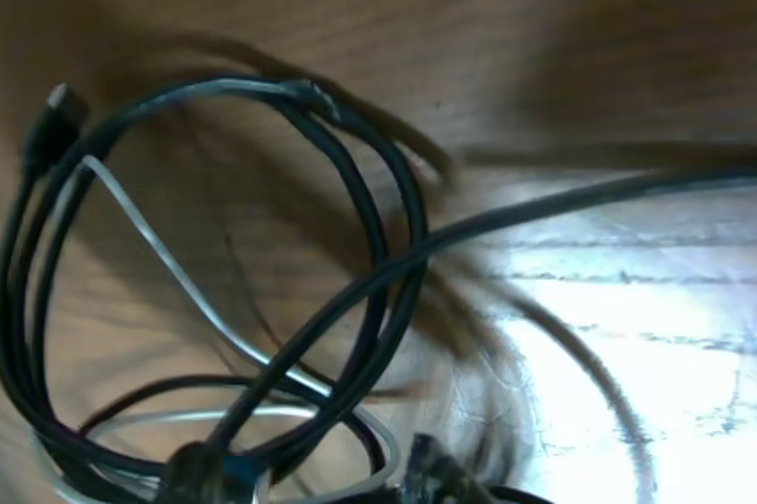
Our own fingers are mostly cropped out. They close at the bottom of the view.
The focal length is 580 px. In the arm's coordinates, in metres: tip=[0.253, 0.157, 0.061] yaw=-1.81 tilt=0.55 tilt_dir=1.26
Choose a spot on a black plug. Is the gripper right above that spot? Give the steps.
Black plug: pixel (59, 109)
Spot straight below the gripper: (451, 330)
Gap right in the image ≈ -0.141 m
Gap up in the image ≈ 0.050 m
Image right, in the arm's axes = (cos(yaw), sin(yaw)) = (cos(-1.81), sin(-1.81)) = (-0.237, -0.972)
Image up, in the arm's axes = (-sin(yaw), cos(yaw)) = (0.972, -0.237)
Move = gap right × image right + gap up × image up = -0.141 × (-0.237, -0.972) + 0.050 × (0.972, -0.237) = (0.082, 0.125) m
New position = tip + move = (0.253, 0.157) + (0.082, 0.125) = (0.335, 0.282) m
Length of the move = √(0.082² + 0.125²) = 0.149 m
Lined up (within 0.02 m)? 0.149 ≥ 0.02, so no
